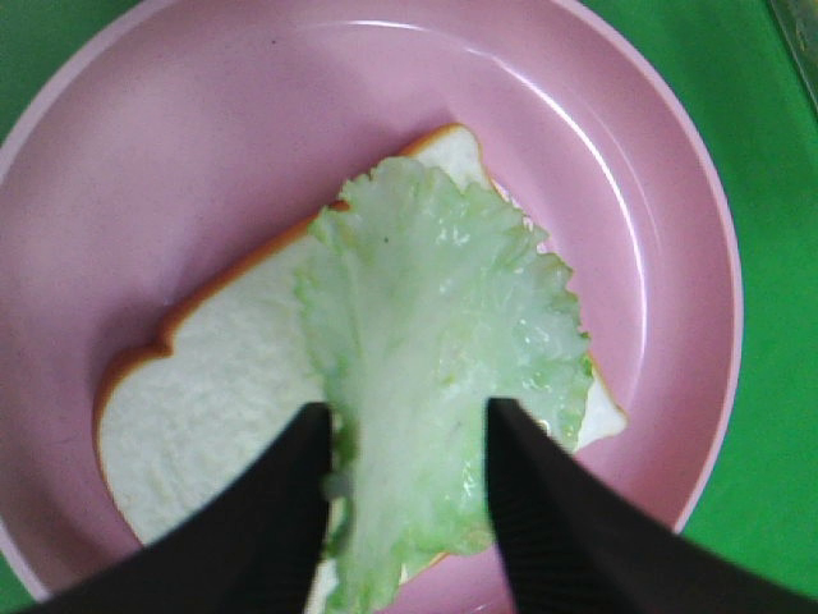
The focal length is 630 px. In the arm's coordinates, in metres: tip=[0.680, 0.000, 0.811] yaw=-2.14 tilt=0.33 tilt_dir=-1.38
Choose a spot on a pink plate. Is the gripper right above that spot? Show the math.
Pink plate: at (208, 120)
Spot straight below the gripper: (345, 353)
Error right in the picture ≈ -0.037 m
Error up in the picture ≈ 0.065 m
Picture right, in the arm's axes = (cos(yaw), sin(yaw)) = (cos(-2.14), sin(-2.14)) = (-0.539, -0.842)
Picture up, in the arm's axes = (-sin(yaw), cos(yaw)) = (0.842, -0.539)
Move = error right · picture right + error up · picture up = -0.037 · (-0.539, -0.842) + 0.065 · (0.842, -0.539) = (0.075, -0.004) m
Target = tip + move = (0.680, 0.000) + (0.075, -0.004) = (0.755, -0.004) m
Distance to move = √(0.075² + (-0.004)²) = 0.075 m
Lined up (within 0.02 m)? 0.075 ≥ 0.02, so no
